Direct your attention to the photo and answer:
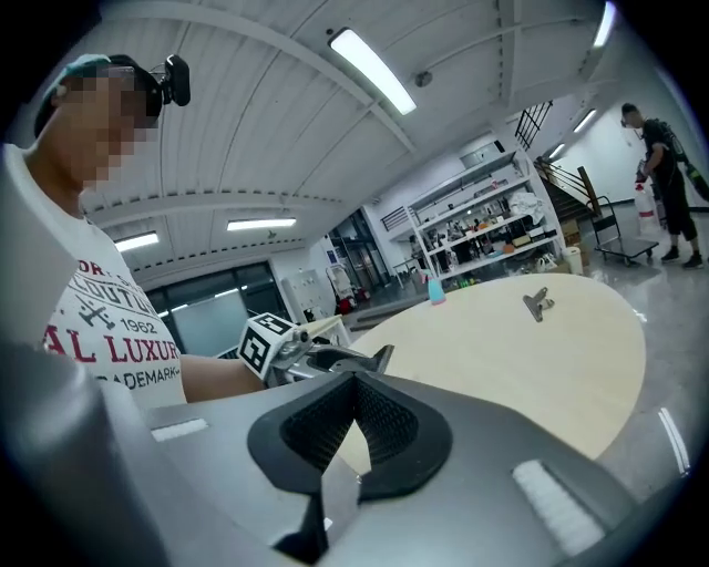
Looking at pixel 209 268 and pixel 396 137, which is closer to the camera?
pixel 396 137

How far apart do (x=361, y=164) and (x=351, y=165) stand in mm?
187

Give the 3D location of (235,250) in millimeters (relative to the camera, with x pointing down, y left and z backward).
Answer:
(-740, 2738, -3318)

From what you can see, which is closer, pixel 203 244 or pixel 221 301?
pixel 203 244

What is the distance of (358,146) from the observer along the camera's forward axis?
6.737 ft

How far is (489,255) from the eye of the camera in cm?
206.5

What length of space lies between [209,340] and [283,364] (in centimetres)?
415.5

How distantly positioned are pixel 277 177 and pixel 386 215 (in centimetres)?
405.1

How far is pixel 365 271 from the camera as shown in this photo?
17.472 feet

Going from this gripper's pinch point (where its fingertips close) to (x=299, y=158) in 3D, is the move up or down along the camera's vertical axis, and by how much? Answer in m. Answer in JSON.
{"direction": "up", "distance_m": 1.723}

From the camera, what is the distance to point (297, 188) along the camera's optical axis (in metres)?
2.499

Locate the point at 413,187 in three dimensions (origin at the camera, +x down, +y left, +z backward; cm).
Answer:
(-317.8, -194.7, -495.9)

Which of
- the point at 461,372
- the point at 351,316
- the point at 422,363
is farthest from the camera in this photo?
the point at 351,316

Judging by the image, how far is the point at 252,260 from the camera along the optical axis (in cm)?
373.9

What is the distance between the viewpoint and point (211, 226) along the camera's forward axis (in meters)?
2.204

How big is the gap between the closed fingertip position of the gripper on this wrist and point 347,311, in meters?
4.749

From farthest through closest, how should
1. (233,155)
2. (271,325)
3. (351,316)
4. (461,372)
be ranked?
1. (351,316)
2. (233,155)
3. (461,372)
4. (271,325)

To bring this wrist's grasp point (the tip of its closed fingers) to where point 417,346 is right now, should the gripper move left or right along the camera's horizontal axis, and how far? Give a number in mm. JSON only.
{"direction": "right", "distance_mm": 213}

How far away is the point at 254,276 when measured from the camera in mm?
3805

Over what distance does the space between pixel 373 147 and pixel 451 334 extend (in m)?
2.837

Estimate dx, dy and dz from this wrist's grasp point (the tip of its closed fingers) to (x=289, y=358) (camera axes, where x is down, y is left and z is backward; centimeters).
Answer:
(5.4, 8.6, -11.2)

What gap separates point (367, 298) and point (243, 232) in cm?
379.5

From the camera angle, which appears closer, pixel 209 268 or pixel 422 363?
pixel 422 363

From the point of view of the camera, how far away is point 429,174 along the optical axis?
4791 millimetres

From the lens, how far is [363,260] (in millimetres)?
5354

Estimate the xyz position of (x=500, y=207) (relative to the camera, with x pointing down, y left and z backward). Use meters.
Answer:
(-2.636, -5.053, -4.455)

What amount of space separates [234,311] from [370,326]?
3.153 m
